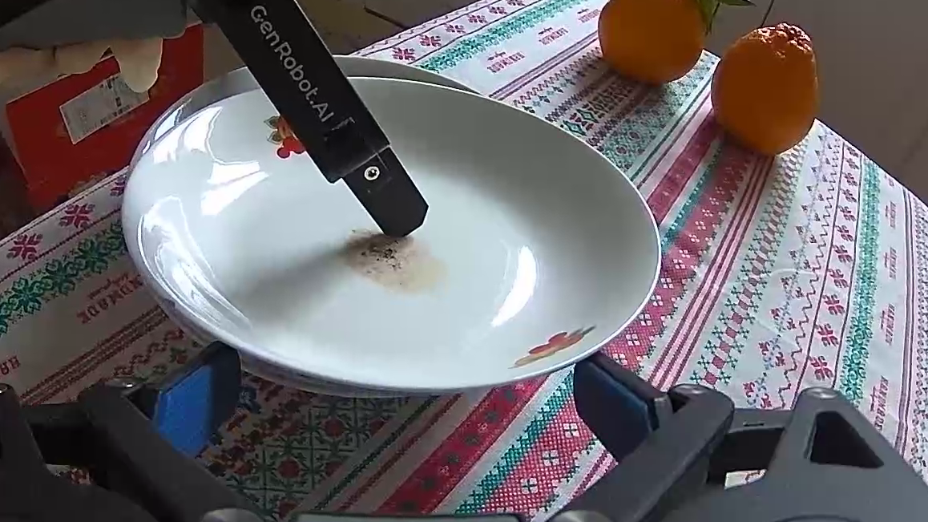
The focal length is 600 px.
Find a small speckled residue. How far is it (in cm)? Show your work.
Pixel: (404, 265)
Endpoints: (343, 257), (444, 267)
Size in the image = sqrt((444 - 343)**2 + (267 - 257)**2) = 101 px
True size ~ 3.1 cm
Distance = focal length * true size / size in the image = 600 * 3.1 / 101 = 18.4 cm
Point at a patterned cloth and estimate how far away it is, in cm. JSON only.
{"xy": [804, 269], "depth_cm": 29.9}
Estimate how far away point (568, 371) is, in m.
0.23
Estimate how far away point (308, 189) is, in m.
0.20
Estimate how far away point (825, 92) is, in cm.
85.4
